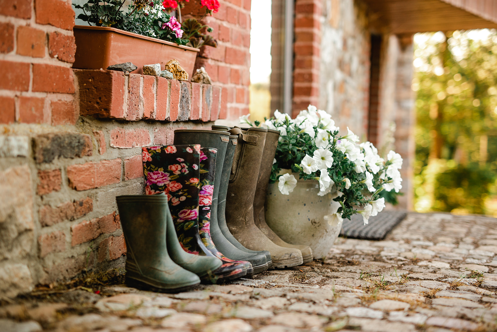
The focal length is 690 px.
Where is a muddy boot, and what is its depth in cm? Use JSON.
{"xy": [215, 229], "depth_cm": 195.6}
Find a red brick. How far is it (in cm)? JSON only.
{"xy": [65, 211], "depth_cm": 173.2}
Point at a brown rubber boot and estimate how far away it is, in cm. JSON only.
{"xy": [246, 198], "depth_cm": 207.9}
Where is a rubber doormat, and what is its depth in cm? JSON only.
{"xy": [373, 226], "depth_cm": 292.1}
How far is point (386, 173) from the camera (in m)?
2.27
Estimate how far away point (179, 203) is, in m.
1.83
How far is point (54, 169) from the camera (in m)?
1.70
